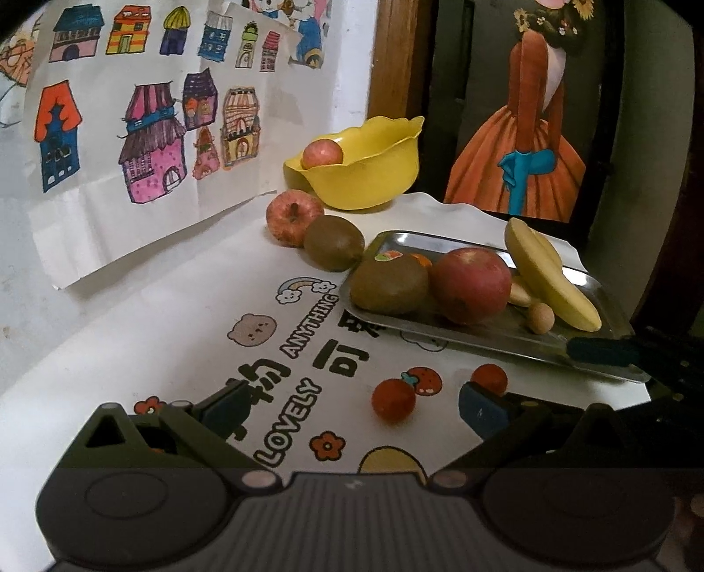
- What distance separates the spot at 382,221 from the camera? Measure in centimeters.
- 46.3 cm
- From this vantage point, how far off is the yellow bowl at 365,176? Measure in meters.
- 0.408 m
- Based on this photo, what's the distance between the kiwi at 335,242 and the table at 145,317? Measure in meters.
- 0.182 m
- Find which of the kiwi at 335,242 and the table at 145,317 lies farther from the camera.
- The kiwi
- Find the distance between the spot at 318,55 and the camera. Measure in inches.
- 17.2 in
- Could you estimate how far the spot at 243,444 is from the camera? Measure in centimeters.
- 15.4 cm
